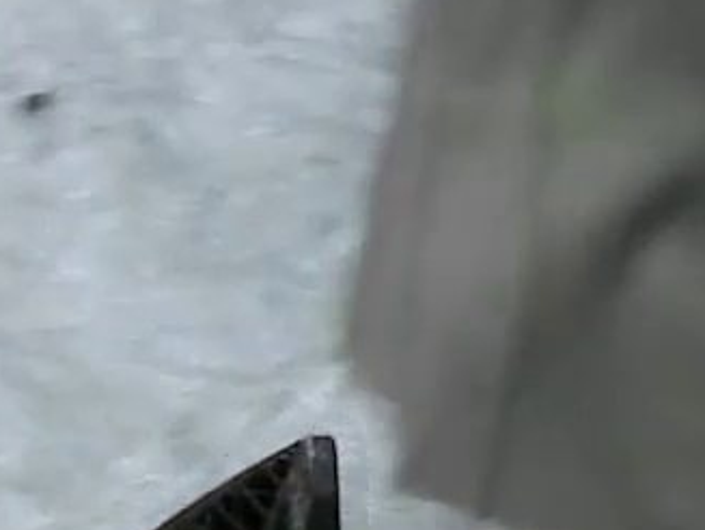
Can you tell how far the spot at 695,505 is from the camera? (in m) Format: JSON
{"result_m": 0.181}
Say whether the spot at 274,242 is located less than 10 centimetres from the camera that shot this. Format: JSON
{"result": false}
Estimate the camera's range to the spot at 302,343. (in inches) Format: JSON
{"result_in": 7.2}
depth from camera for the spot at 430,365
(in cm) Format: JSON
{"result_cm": 18.1}
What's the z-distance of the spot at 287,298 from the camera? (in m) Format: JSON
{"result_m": 0.182}
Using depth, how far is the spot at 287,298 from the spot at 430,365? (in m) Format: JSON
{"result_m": 0.029}
